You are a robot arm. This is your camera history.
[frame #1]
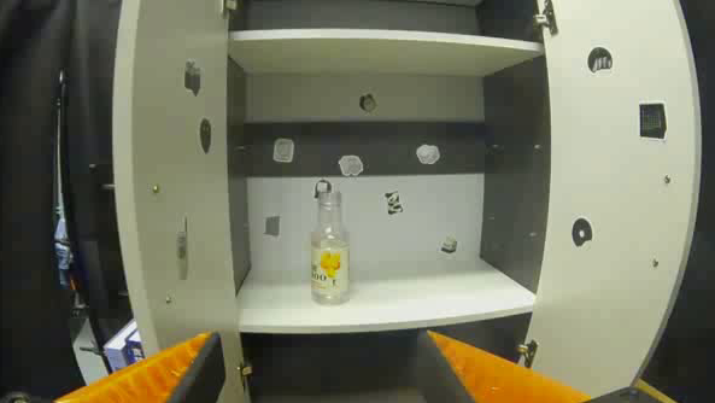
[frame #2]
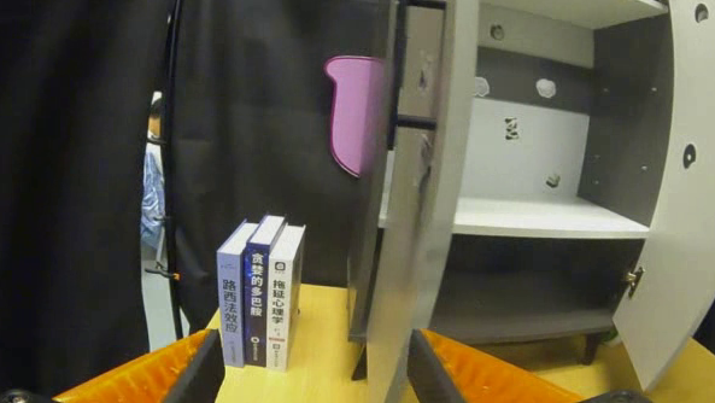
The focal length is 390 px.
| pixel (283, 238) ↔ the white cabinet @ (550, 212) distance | 44.9 centimetres |
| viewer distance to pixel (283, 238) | 60.0 centimetres |
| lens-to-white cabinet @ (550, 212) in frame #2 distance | 60.4 centimetres |
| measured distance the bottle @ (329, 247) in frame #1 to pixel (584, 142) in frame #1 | 39.0 centimetres |
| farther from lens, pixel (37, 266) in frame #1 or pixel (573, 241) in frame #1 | Pixel (37, 266) in frame #1 |
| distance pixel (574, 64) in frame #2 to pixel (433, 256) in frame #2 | 72.8 centimetres |
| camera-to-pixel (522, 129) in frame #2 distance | 73.6 centimetres |
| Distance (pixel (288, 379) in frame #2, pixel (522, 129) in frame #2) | 69.3 centimetres |
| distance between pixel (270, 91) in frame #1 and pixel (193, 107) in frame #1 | 40.5 centimetres |
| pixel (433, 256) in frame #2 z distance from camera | 24.3 centimetres |
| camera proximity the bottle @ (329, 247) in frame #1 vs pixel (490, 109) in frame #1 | The bottle @ (329, 247) in frame #1 |
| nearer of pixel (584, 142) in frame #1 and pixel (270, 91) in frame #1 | Pixel (584, 142) in frame #1 |
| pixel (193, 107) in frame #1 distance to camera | 32.0 centimetres |
